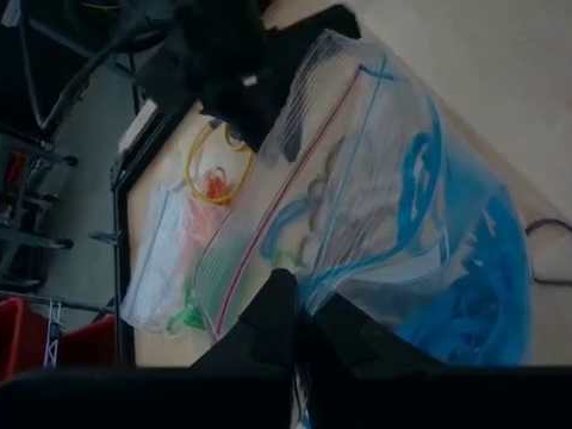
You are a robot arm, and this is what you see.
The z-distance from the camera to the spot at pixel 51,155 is 3.64m.
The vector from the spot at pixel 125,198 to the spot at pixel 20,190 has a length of 3.55m.
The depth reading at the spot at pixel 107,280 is 2.41m.
